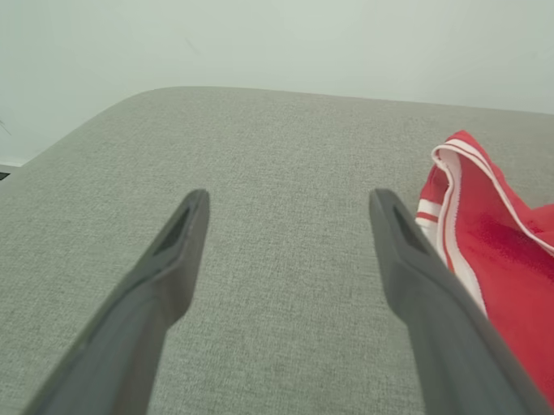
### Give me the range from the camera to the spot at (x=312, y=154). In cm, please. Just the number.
34.5

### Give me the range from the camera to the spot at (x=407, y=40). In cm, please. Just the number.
59.3

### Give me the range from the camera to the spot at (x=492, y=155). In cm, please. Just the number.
33.9

